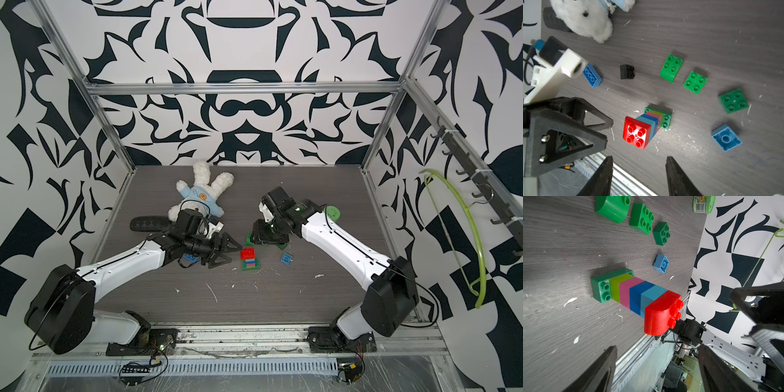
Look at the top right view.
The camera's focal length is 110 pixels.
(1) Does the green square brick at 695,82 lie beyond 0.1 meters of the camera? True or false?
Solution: True
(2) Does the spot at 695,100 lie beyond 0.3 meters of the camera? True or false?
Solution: False
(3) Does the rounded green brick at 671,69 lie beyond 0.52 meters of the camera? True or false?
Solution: False
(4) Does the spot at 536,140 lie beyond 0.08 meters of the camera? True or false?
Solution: True
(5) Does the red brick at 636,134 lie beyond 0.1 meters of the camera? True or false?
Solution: True
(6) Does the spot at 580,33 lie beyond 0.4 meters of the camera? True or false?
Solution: False
